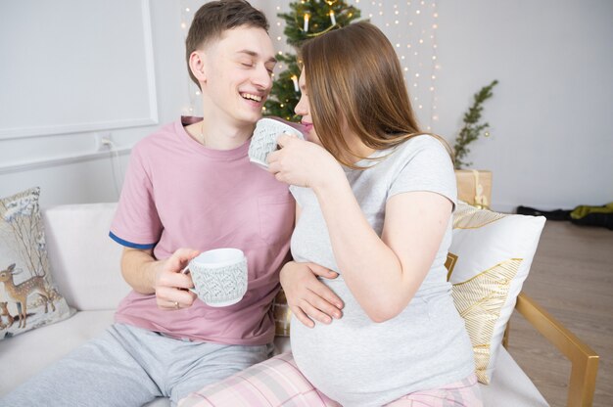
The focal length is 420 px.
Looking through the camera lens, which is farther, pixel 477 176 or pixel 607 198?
pixel 607 198

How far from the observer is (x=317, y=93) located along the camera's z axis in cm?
88

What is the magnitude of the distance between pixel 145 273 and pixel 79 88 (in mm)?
1418

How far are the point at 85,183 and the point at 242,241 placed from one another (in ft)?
4.57

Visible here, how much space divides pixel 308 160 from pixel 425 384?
49 cm

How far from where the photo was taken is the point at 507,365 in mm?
1172

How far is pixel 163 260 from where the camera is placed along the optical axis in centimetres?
118

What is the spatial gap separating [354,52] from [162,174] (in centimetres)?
69

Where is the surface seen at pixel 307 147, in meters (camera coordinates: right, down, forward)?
(0.00, -0.10, 0.75)

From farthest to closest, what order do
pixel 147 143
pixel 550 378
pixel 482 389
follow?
pixel 550 378, pixel 147 143, pixel 482 389

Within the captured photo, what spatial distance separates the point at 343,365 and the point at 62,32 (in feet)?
6.78

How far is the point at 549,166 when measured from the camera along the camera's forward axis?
4.39m

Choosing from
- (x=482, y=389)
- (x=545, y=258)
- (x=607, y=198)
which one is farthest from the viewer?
(x=607, y=198)

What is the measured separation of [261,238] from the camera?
124 cm

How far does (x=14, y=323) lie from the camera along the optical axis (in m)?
1.33

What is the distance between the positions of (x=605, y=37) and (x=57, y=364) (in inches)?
197

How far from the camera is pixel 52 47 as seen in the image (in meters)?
1.98

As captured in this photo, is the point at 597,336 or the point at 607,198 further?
the point at 607,198

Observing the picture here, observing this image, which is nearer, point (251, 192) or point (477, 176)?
point (251, 192)

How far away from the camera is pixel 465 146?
15.0ft

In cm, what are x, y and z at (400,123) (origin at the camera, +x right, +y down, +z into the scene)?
(20, -17, 91)

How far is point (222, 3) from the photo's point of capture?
126 cm

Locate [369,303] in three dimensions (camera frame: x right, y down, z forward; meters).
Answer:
(0.11, 0.17, 0.73)
